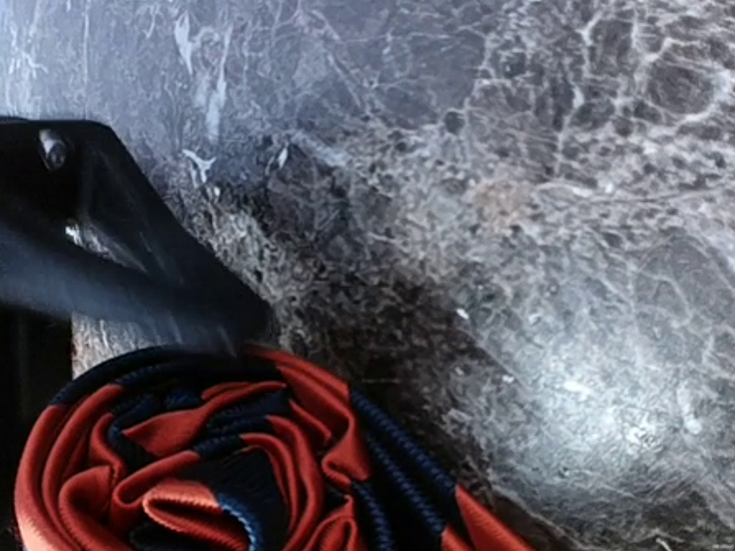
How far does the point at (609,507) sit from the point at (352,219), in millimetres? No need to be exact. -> 62 millimetres
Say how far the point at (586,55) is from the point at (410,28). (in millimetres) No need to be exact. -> 31 millimetres
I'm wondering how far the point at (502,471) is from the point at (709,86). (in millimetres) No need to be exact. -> 59 millimetres
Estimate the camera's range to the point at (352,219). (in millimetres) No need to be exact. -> 97 millimetres
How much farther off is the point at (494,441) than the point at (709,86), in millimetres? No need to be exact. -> 27 millimetres
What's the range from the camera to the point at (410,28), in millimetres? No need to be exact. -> 83 millimetres
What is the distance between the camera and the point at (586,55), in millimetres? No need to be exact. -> 63 millimetres
